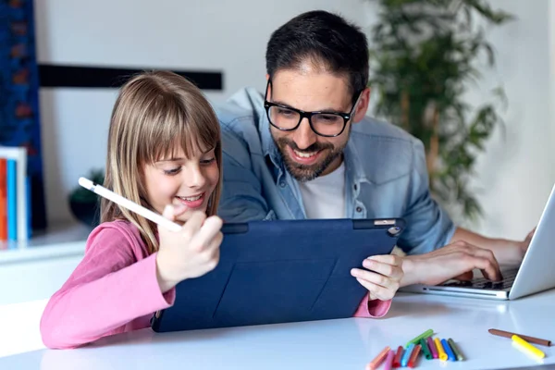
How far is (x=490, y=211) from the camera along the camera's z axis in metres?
3.42

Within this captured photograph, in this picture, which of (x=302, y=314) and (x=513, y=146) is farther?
(x=513, y=146)

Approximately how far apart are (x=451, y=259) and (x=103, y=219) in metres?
0.65

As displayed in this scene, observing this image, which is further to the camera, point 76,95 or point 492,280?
point 76,95

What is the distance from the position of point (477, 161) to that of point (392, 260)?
2511 mm

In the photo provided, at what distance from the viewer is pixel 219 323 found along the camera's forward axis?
3.46ft

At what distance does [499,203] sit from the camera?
11.0 ft

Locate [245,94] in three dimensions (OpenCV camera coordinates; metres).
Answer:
(-0.08, -0.22, 1.74)

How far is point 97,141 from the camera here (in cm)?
266

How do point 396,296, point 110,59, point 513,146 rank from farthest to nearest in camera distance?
point 513,146 → point 110,59 → point 396,296

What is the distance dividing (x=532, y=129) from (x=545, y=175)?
0.21 meters

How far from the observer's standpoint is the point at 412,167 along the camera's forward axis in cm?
179

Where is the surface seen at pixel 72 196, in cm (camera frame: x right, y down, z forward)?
(-72, 4, 247)

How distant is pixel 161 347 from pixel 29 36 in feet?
6.04

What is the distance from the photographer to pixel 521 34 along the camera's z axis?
3111mm

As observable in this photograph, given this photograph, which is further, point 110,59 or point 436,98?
point 436,98

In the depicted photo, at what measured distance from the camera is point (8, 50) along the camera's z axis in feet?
8.00

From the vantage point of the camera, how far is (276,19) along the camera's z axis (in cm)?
307

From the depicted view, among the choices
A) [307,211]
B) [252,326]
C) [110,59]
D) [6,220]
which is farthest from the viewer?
[110,59]

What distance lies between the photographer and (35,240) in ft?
7.41

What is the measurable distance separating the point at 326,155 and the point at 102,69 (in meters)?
1.39

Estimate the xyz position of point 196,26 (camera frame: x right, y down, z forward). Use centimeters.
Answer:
(-33, -65, 287)

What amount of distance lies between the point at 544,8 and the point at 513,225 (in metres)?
0.99
